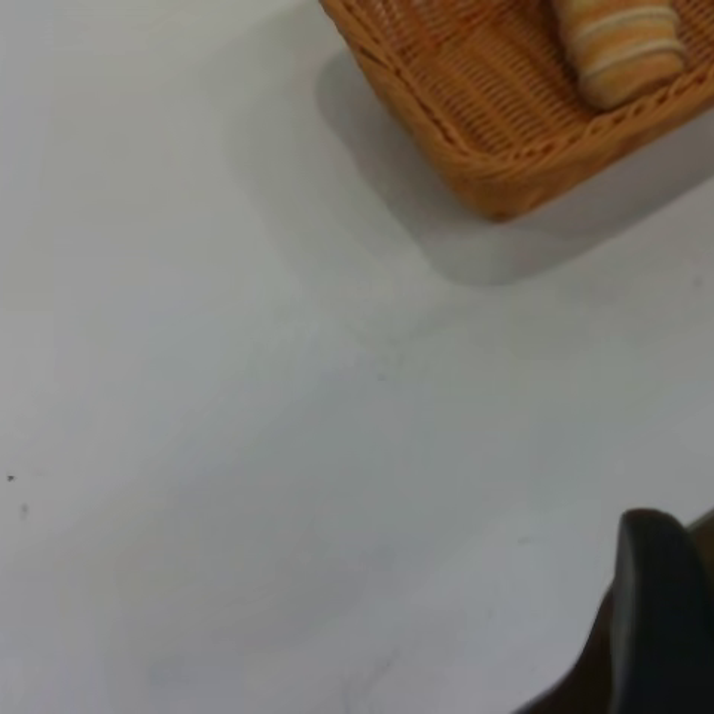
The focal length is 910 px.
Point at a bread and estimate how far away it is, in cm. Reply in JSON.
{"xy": [624, 45], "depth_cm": 51.1}
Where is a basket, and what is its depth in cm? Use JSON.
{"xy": [472, 73], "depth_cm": 55.5}
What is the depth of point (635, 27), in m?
0.51
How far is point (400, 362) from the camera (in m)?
0.49
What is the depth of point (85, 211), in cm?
54.1
